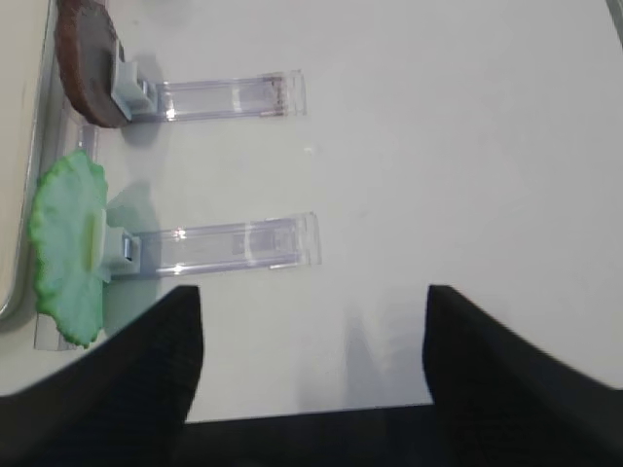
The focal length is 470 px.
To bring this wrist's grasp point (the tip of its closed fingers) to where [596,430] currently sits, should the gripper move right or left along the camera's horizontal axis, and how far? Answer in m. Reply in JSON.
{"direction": "right", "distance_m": 0.035}

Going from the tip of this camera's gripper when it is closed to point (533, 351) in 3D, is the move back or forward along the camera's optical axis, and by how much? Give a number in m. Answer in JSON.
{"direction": "back", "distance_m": 0.036}

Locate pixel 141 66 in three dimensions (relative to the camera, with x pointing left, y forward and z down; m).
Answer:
(0.143, 0.397, -0.126)

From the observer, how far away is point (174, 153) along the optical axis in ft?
1.216

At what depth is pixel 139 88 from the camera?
348 millimetres

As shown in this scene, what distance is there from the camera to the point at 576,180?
36.3cm

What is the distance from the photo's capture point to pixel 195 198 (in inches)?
14.08

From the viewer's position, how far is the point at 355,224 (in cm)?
35.1

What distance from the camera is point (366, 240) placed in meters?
0.347

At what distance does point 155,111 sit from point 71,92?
0.270 ft

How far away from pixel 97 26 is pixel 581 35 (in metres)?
0.383

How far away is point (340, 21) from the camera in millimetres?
412

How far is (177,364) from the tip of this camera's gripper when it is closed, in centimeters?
3.6

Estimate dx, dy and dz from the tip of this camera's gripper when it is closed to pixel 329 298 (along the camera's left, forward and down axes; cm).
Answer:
(-1.1, 21.0, 3.1)

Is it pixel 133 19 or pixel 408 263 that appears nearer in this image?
pixel 408 263

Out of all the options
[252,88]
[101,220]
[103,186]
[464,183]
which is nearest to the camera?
[101,220]

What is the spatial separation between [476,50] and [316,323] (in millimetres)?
263

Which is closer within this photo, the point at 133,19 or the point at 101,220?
the point at 101,220

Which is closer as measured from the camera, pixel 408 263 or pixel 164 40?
pixel 408 263

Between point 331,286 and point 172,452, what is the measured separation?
0.779 feet

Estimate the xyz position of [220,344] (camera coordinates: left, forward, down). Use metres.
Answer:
(0.063, 0.322, 0.086)

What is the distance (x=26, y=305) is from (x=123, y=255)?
0.291 ft

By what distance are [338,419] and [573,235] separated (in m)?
0.213

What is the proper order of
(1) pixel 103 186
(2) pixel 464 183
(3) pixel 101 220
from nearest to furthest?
(3) pixel 101 220
(1) pixel 103 186
(2) pixel 464 183

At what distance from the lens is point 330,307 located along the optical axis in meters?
0.330

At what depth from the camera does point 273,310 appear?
12.98 inches

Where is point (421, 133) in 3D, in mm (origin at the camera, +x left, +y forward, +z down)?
(-85, 376, -67)
